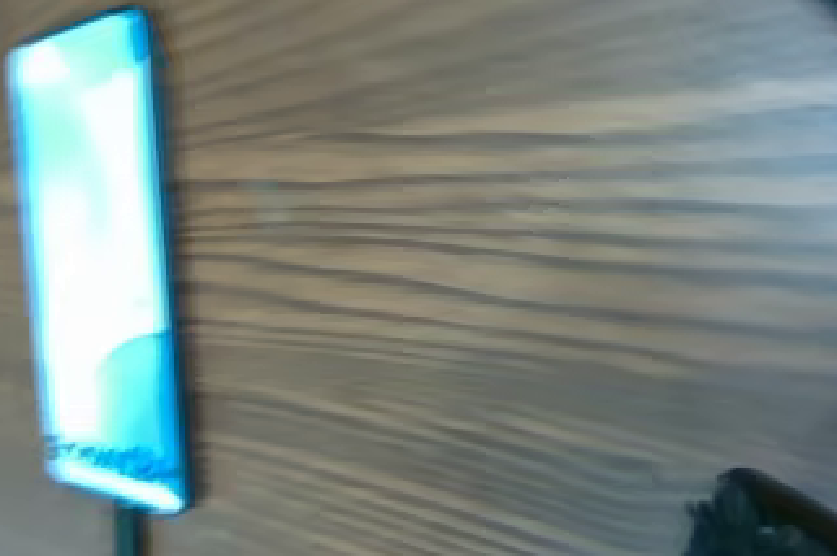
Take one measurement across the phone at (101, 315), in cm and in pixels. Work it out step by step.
Physical size: about 15.7 cm
Opposite edges: (79, 22), (115, 496)
Apparent size = sqrt((115 - 79)^2 + (496 - 22)^2) = 475 px
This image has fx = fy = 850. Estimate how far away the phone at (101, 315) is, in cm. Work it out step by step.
Distance = focal length * physical size / apparent size = 850 * 15.7 / 475 = 28.1 cm
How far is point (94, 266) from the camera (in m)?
0.278
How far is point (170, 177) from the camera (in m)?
0.262
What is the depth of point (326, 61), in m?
0.219
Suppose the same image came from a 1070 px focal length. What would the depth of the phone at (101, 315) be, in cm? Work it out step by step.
Distance = focal length * physical size / apparent size = 1070 * 15.7 / 475 = 35.4 cm
